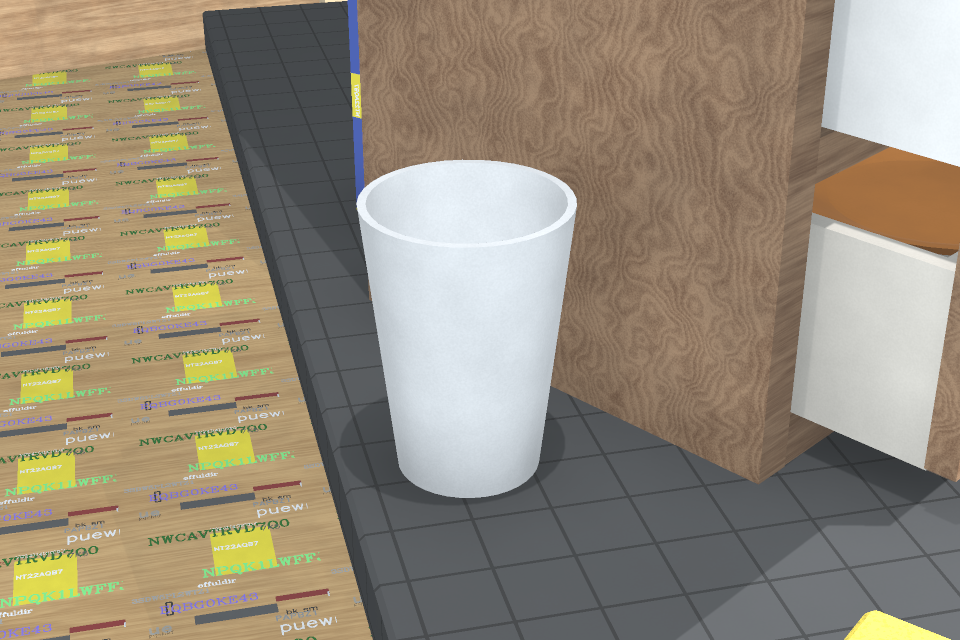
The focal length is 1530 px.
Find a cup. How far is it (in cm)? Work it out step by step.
Pixel: (467, 315)
Edges: (459, 160), (513, 488)
Size in the image = √((513 - 459)² + (488 - 160)²) = 332 px
Real size ≈ 11.7 cm
Depth = focal length · real size / size in the image = 1530 · 11.7 / 332 = 53.9 cm
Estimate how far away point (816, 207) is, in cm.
68.2
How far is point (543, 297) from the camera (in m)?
0.502
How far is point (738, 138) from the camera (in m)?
0.496
